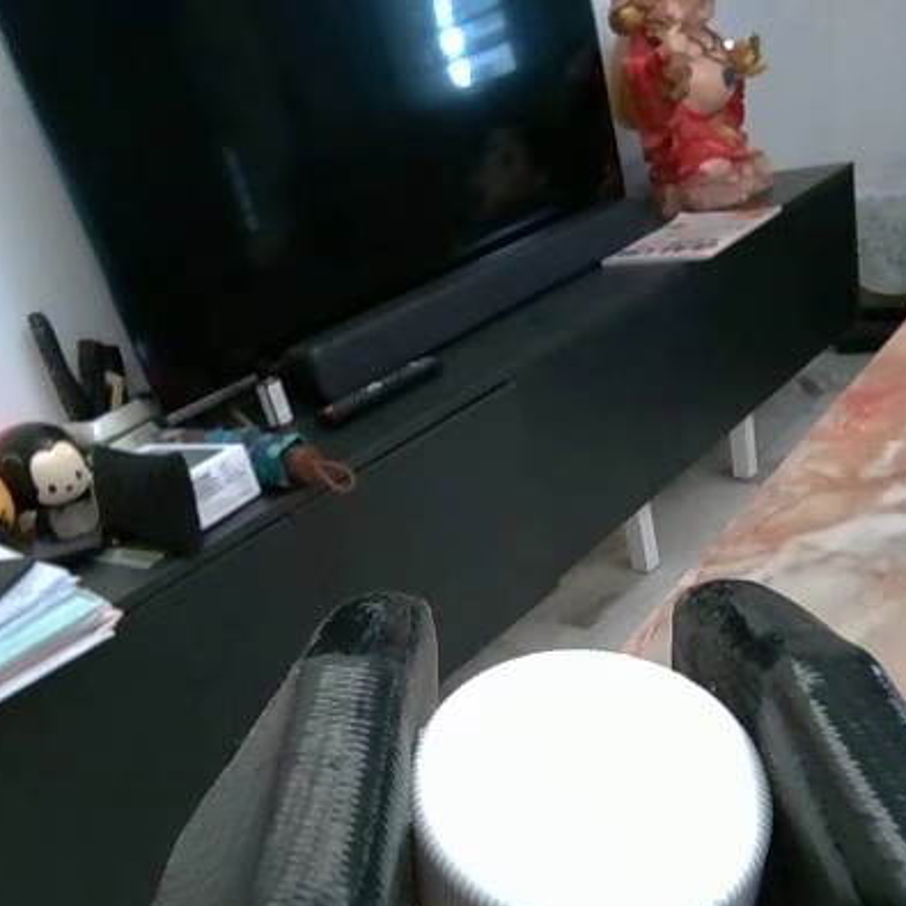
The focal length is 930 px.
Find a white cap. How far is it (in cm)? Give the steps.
Location: (595, 797)
Opposite edges: (418, 846), (767, 846)
Apparent size = 767 - 418 = 349 px
Real size ~ 2.6 cm
Distance from the camera = focal length * real size / apparent size = 930 * 2.6 / 349 = 6.9 cm
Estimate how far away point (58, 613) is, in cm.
80.0
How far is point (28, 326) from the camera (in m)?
1.14
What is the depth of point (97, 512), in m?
1.04
